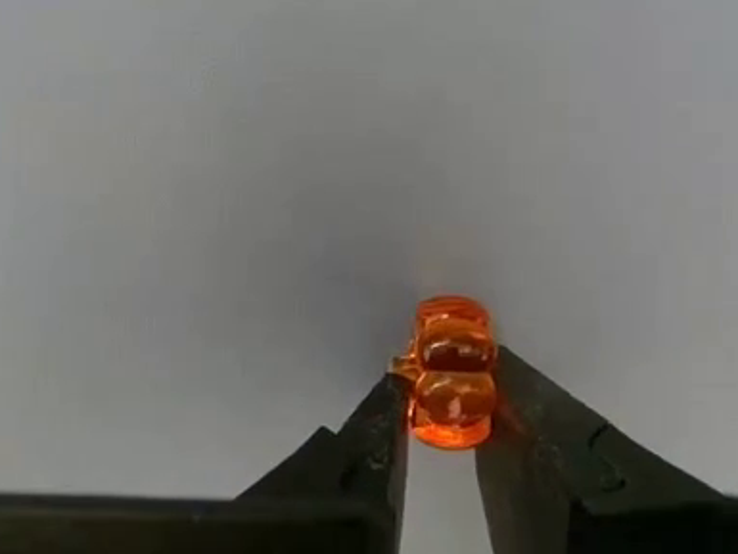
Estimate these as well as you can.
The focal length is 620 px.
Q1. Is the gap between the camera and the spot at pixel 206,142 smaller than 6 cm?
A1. no

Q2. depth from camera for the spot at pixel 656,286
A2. approximately 10.7 cm

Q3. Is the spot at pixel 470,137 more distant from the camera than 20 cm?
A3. no

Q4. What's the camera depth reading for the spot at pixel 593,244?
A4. approximately 10.4 cm

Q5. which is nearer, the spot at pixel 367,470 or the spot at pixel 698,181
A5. the spot at pixel 367,470

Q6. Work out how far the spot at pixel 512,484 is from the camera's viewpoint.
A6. approximately 7.7 cm

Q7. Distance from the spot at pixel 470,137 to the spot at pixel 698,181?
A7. approximately 3.9 cm

